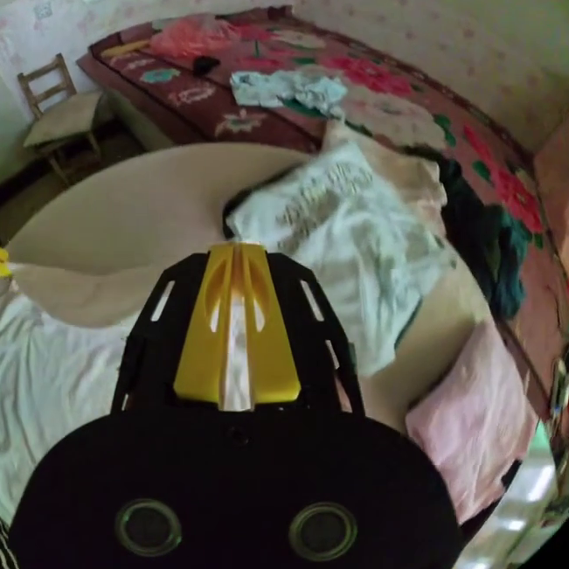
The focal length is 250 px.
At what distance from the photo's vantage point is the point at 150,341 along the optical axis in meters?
0.068

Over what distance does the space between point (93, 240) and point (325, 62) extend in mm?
1389

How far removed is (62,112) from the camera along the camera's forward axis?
81.4 centimetres

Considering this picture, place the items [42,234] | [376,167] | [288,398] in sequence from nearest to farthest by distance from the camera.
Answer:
[288,398]
[42,234]
[376,167]

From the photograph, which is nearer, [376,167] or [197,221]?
[197,221]

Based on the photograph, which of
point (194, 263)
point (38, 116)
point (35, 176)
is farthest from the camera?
point (35, 176)

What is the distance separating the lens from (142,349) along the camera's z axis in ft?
0.219

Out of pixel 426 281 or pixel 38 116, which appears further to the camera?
pixel 38 116

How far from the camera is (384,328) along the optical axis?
1.138 ft

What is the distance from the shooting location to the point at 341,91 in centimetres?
78.3

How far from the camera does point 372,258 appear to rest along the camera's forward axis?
36.2 cm

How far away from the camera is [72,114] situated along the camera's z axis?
0.819m

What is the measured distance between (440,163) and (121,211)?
0.852 m

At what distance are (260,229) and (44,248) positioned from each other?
45.4 centimetres

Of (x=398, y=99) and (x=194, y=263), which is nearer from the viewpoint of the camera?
(x=194, y=263)

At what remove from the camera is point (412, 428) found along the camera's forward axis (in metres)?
0.292

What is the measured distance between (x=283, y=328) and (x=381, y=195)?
0.406 metres

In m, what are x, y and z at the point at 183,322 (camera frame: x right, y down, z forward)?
(-0.032, 0.013, 0.076)

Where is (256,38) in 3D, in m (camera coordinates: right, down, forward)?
(-0.088, -1.470, 1.007)

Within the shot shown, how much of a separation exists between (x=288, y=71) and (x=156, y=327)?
1228mm

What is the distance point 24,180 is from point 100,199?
5.420ft

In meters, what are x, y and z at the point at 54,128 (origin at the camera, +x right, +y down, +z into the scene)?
(-1.242, -0.838, 0.764)

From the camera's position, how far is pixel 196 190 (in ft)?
1.442
